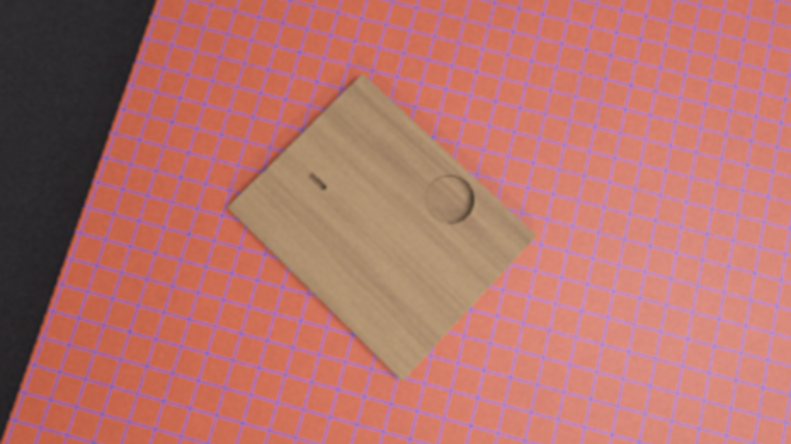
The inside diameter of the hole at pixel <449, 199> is 3 centimetres.
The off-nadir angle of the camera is 6 deg.
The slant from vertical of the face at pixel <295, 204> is 90 deg.
